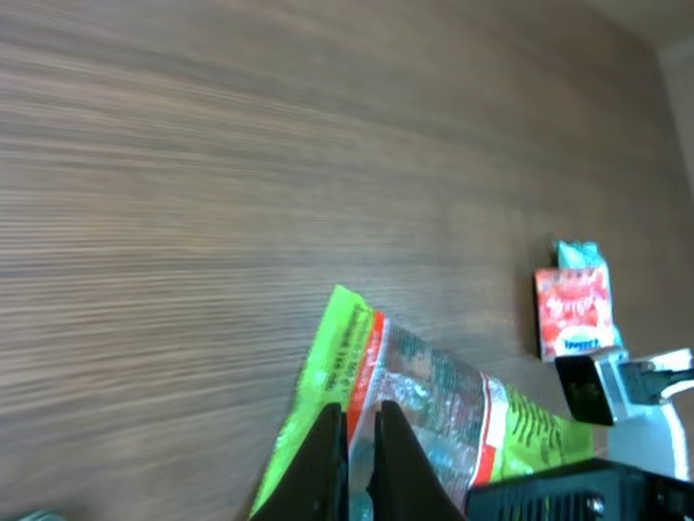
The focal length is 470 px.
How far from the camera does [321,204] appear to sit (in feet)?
0.927

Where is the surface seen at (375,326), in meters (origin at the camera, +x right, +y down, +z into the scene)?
(0.018, 0.040, 0.286)

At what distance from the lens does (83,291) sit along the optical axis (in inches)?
7.93

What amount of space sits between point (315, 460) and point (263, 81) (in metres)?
0.251

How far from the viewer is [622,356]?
249 millimetres

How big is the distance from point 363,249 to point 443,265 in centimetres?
7.1

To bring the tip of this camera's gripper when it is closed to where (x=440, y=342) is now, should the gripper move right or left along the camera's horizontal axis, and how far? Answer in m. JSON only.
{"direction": "right", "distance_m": 0.061}

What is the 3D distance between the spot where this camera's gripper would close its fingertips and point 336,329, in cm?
17.5

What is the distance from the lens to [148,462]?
20.2 cm

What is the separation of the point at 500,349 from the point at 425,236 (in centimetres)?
10.6

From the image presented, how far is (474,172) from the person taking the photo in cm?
37.9

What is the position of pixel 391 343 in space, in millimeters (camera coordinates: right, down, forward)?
(28, 51, 289)

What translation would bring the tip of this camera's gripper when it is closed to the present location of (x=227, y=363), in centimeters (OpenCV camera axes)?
(-6.0, 1.6, 13.5)

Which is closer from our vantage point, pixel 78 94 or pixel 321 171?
pixel 78 94

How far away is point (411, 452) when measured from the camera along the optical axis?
0.071m

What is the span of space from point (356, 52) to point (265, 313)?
0.197m

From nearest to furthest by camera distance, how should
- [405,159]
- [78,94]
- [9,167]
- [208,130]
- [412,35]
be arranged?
[9,167] → [78,94] → [208,130] → [405,159] → [412,35]

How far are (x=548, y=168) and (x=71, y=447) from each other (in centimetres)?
43.4

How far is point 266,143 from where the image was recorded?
269mm

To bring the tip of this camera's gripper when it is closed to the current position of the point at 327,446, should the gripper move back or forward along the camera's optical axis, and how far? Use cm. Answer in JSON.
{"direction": "back", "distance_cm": 2.2}

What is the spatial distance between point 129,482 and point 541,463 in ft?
0.739

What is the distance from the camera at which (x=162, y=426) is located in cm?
20.8

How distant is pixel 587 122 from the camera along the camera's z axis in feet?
1.719

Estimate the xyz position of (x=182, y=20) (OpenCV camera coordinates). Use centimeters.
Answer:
(-8.8, -12.9, 25.5)

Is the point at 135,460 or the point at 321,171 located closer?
the point at 135,460

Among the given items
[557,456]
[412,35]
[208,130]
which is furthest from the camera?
[412,35]

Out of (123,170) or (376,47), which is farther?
(376,47)
